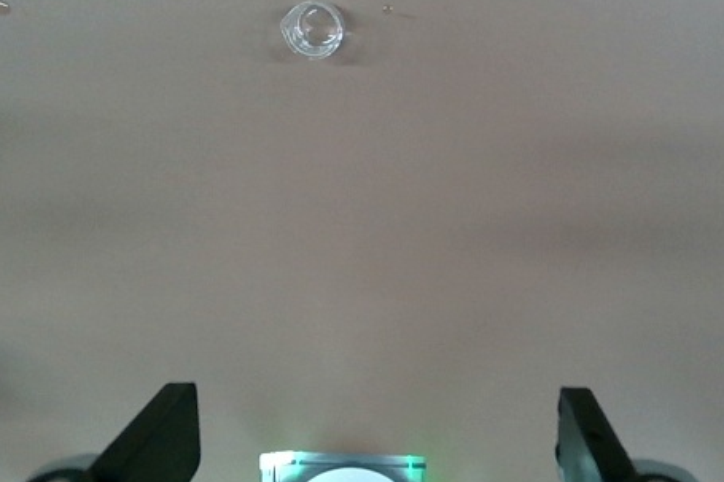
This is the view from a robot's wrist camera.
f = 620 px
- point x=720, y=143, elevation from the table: 0 mm.
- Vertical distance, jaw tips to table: 457 mm.
